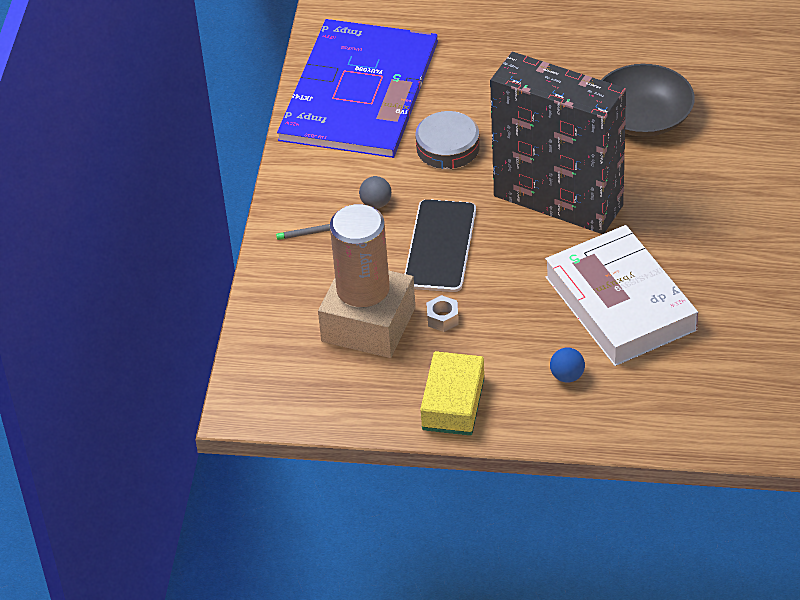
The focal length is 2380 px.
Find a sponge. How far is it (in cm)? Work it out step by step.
Location: (452, 393)
Opposite edges: (444, 432), (460, 354)
Apparent span = sqrt((460 - 444)**2 + (432 - 354)**2) = 80 px
Physical span ~ 10.2 cm
Depth = focal length * physical span / apparent span = 2380 * 10.2 / 80 = 303.4 cm
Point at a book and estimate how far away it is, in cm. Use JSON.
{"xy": [358, 88], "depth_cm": 327.7}
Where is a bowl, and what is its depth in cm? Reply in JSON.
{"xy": [653, 98], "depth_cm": 325.0}
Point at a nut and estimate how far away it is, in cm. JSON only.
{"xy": [443, 320], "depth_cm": 297.1}
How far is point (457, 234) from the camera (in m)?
3.088
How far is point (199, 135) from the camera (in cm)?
384.0
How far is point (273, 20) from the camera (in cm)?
471.7
